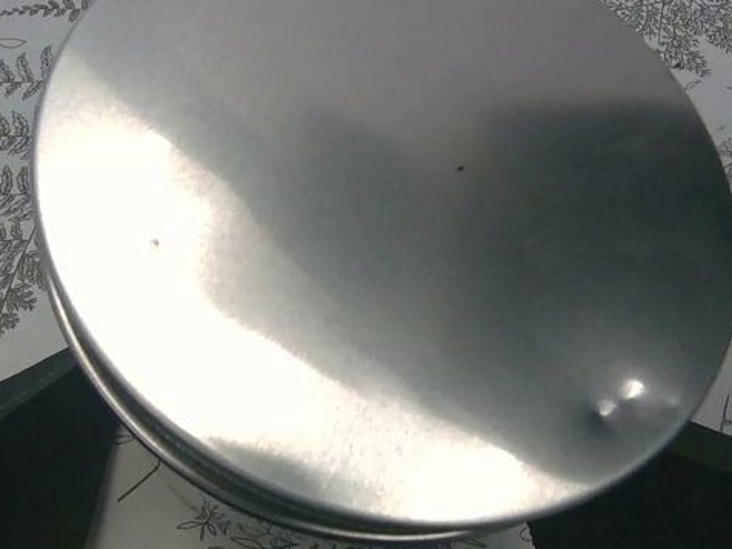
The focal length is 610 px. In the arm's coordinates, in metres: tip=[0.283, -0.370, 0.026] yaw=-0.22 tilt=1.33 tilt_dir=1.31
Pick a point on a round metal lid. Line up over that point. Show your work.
Round metal lid: pixel (389, 223)
Spot straight below the gripper: (305, 347)
Offset right in the image ≈ -0.004 m
Offset up in the image ≈ -0.014 m (as if seen from straight overhead; perspective puts the point's pixel above the landing spot)
Image right, in the arm's axes = (cos(yaw), sin(yaw)) = (cos(-0.22), sin(-0.22)) = (0.976, -0.218)
Image up, in the arm's axes = (-sin(yaw), cos(yaw)) = (0.218, 0.976)
Move = offset right · image right + offset up · image up = -0.004 · (0.976, -0.218) + (-0.014) · (0.218, 0.976) = (-0.007, -0.013) m
Target = tip + move = (0.283, -0.370) + (-0.007, -0.013) = (0.276, -0.383) m
Distance to move = √((-0.007)² + (-0.013)²) = 0.015 m
Lined up already (within 0.02 m)? 0.015 < 0.02, so yes
